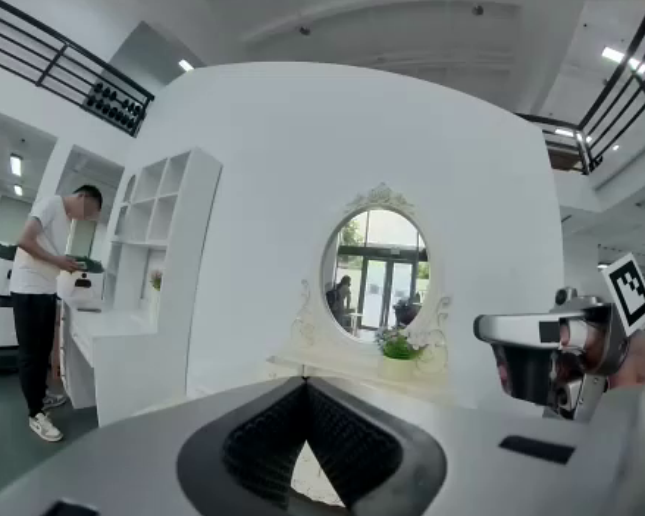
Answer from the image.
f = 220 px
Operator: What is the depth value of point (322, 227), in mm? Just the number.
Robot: 1049
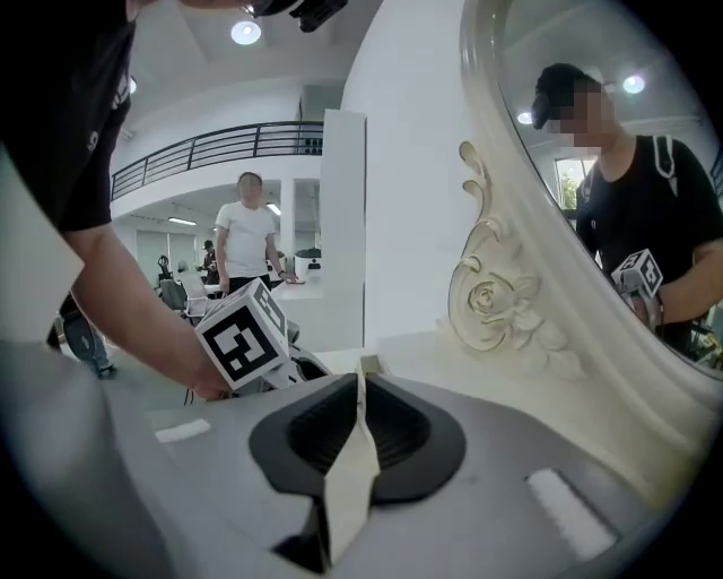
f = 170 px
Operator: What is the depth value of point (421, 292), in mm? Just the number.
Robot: 427
